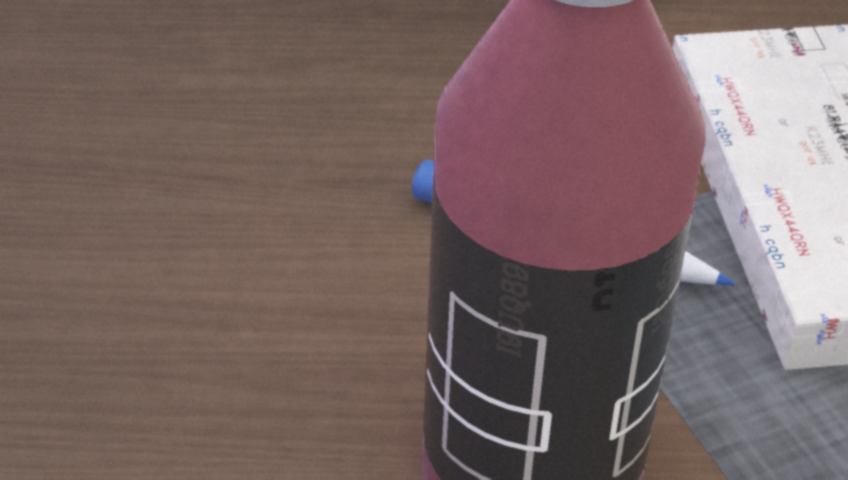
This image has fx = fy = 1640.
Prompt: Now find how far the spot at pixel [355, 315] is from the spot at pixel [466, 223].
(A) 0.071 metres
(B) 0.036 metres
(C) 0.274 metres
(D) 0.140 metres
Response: (D)

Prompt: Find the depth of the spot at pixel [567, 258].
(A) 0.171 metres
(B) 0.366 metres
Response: (B)

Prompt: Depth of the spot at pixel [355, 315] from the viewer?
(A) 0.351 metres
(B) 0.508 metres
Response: (B)

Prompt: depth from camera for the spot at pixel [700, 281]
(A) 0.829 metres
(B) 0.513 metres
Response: (B)

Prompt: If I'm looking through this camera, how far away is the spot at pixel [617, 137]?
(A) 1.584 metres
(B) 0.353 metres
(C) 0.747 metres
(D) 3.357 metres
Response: (B)

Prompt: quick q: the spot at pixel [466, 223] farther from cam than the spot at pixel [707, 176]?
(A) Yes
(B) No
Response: (B)

